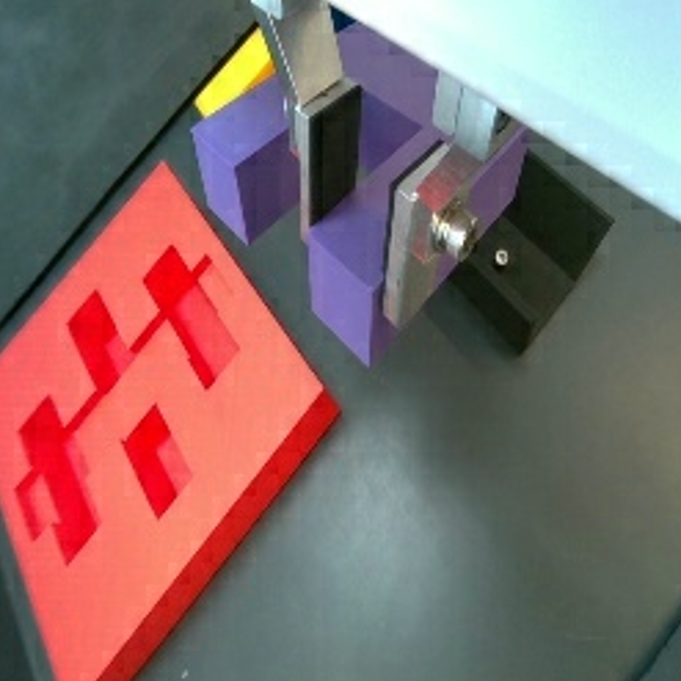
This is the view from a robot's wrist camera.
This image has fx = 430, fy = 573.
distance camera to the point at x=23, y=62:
41.5 cm
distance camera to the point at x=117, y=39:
43.7 cm
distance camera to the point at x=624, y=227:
32.8 cm
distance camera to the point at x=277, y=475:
31.4 cm
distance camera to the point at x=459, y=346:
33.4 cm
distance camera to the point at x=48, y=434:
35.3 cm
